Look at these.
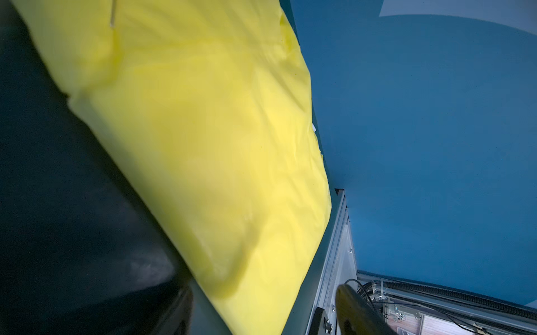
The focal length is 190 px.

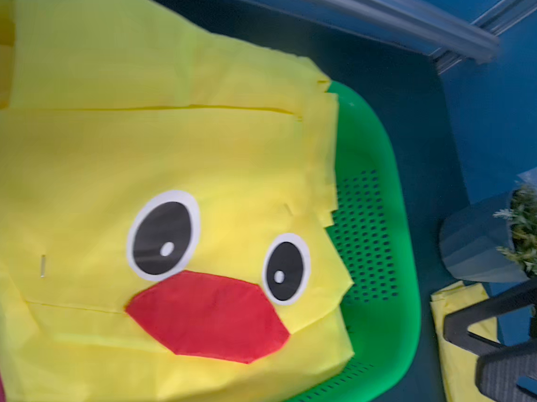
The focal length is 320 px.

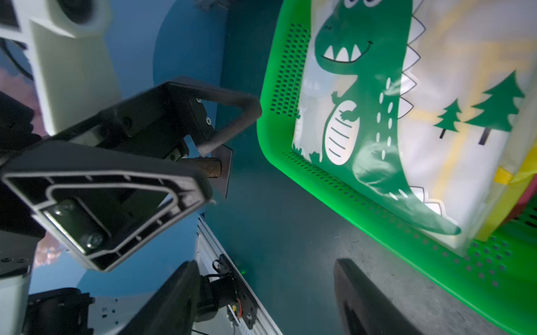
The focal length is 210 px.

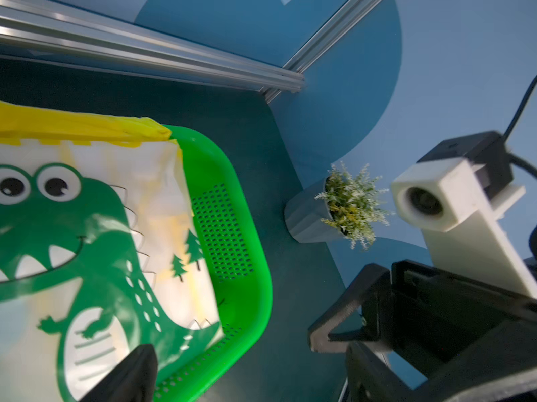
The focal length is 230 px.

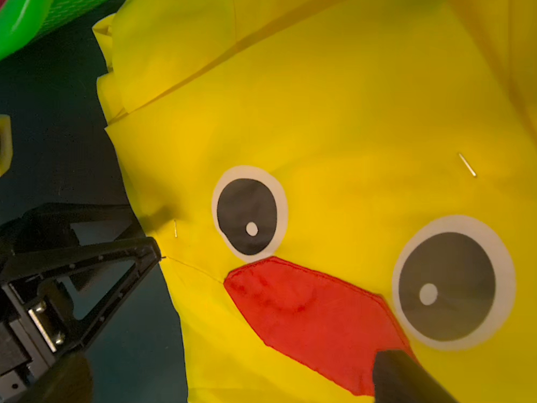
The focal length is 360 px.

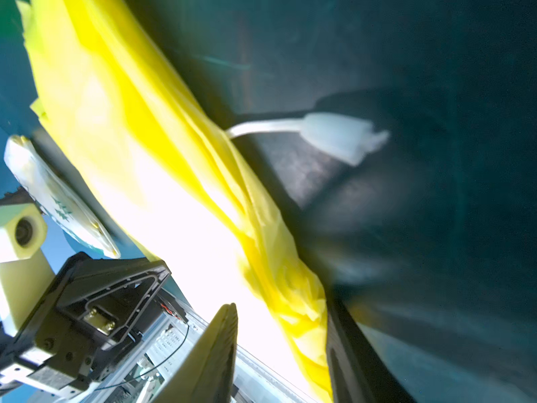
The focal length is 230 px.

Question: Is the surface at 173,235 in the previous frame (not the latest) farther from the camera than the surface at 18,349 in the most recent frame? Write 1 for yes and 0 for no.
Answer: 1

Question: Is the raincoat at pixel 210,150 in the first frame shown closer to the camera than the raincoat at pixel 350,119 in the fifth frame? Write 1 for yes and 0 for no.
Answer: 1

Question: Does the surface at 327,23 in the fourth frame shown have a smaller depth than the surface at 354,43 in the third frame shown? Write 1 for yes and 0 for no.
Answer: 0

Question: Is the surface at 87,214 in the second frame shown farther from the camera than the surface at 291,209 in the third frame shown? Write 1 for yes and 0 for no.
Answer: 0

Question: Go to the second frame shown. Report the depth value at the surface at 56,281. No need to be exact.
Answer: 0.20 m

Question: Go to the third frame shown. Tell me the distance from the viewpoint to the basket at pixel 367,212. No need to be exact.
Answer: 0.22 m

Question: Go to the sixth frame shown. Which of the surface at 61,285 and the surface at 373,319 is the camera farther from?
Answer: The surface at 61,285

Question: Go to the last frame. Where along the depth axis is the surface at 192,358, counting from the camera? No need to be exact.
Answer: 0.07 m

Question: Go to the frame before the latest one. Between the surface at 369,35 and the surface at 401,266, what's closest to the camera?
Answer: The surface at 369,35

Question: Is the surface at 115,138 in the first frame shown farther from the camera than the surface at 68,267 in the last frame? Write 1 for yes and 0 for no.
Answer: 0

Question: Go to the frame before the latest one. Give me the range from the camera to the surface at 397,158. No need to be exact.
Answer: 0.17 m

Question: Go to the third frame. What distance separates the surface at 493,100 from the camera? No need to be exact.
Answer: 0.14 m

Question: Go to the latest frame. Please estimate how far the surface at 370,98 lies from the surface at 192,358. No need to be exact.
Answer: 0.08 m

